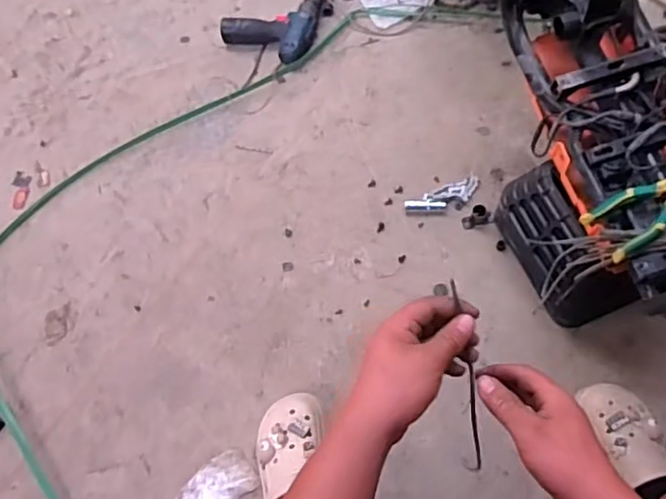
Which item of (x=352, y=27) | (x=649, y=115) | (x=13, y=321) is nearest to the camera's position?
(x=649, y=115)

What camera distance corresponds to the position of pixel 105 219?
4.114 ft

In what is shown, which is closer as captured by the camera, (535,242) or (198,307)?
(535,242)

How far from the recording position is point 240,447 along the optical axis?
1049mm

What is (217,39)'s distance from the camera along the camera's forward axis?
144.0cm

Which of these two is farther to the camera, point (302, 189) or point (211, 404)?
point (302, 189)

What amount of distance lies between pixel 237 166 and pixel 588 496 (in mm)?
1001

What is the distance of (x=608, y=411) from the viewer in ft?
3.083

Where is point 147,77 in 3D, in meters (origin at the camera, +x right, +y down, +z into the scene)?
(-0.407, -0.378, 1.401)

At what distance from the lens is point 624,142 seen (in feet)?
2.879

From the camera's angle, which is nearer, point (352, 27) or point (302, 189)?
point (302, 189)

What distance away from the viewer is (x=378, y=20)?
1408mm

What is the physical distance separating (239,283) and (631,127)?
72.3 cm

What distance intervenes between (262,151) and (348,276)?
0.338m

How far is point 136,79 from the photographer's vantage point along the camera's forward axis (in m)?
1.398

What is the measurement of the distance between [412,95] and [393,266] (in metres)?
0.397

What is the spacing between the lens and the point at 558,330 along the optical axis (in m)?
1.089

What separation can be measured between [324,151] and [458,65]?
35.4cm

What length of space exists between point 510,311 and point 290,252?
1.420 feet

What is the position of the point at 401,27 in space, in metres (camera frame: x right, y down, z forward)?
(0.155, -0.499, 1.398)

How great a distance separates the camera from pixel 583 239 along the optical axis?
0.904m

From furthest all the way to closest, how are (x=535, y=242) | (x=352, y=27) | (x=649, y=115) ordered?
1. (x=352, y=27)
2. (x=535, y=242)
3. (x=649, y=115)

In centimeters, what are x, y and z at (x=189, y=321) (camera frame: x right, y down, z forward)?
(-26.3, 13.4, 114.7)
